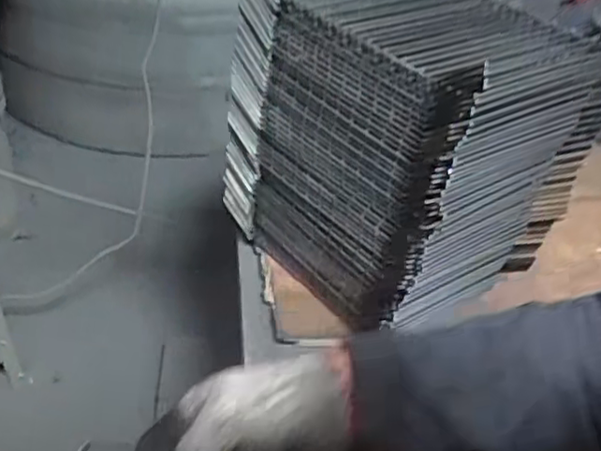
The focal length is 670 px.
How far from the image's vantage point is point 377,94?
0.591 metres

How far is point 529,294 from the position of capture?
82.1 cm

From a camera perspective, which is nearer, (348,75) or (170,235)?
(348,75)

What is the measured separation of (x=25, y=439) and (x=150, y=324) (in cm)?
32.7

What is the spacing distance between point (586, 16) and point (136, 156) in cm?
158.9

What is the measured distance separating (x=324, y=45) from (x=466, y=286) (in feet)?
0.974

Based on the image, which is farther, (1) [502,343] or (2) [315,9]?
(2) [315,9]

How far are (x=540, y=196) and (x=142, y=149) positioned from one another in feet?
3.982

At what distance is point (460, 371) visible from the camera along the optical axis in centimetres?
43.5

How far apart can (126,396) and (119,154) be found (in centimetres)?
65.3

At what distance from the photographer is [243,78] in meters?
0.676

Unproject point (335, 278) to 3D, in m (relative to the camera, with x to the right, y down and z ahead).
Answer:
(0.036, 0.056, 0.699)

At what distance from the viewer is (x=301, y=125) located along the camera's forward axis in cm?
67.4

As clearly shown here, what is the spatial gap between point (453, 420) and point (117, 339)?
3.362ft

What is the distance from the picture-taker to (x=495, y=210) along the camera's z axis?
26.31 inches

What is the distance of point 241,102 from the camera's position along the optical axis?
691 millimetres

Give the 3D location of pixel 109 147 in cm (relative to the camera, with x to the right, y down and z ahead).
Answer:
(-48.6, -19.9, 169.5)

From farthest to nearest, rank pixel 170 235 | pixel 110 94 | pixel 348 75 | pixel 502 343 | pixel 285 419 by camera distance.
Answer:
1. pixel 110 94
2. pixel 170 235
3. pixel 348 75
4. pixel 502 343
5. pixel 285 419

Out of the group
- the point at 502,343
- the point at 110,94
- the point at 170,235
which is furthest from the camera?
the point at 110,94

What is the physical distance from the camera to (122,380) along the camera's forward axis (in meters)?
1.365

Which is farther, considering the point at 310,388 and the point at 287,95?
the point at 287,95

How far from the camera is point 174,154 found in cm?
176.0

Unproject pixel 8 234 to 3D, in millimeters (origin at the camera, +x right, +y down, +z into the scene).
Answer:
(-657, 19, 1464)
